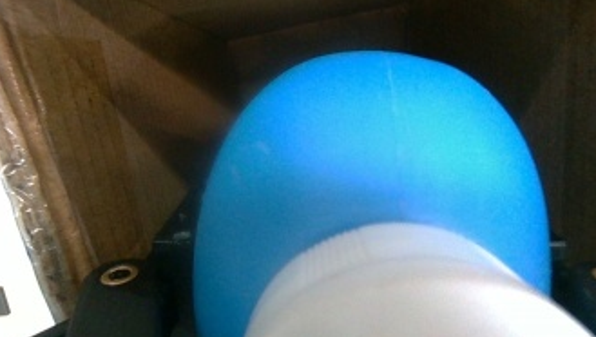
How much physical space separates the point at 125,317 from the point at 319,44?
17.6 centimetres

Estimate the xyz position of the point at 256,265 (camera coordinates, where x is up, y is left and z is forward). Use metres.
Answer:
(-0.019, 0.008, 0.078)

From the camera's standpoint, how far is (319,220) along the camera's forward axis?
0.245 ft

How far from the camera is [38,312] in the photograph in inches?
10.61

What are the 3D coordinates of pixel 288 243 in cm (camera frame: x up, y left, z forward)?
(-1.5, 0.2, 7.6)

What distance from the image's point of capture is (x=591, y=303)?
0.071 meters

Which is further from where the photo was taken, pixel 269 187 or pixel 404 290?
pixel 269 187

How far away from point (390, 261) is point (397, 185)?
18mm

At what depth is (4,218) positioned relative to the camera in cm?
25.6

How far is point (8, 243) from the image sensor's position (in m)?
0.260

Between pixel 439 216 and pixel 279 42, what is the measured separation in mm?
163

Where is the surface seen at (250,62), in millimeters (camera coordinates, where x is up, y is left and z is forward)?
(58, 26, 216)

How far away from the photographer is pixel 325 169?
0.246ft

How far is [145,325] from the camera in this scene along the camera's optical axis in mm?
70

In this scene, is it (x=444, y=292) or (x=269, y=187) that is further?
(x=269, y=187)

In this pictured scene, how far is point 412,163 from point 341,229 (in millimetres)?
18

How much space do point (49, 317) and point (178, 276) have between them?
24.3cm

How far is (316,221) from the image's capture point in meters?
0.075

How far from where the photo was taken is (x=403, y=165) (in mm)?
75
